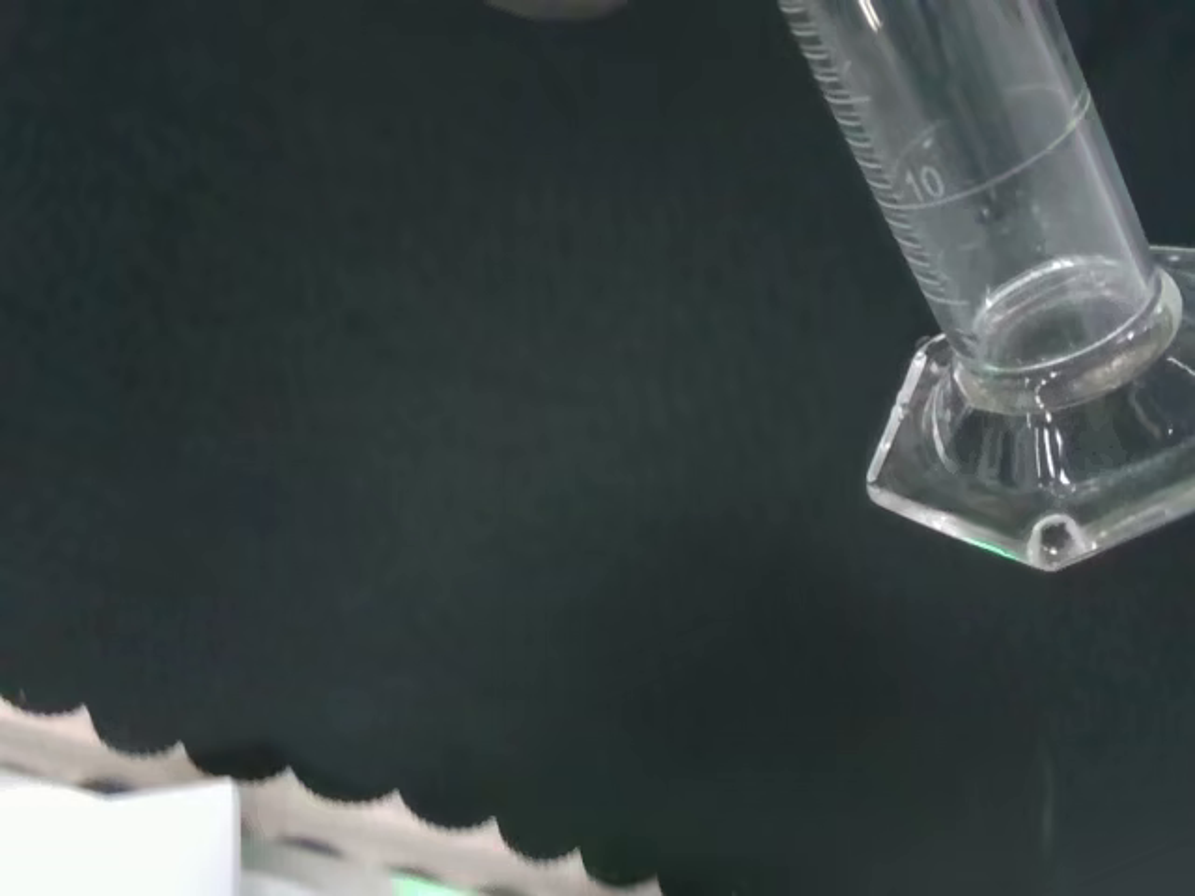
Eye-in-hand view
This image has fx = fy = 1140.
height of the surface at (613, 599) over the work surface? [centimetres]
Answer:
0.0
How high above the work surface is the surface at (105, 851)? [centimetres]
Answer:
2.0
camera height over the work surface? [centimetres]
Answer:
31.1
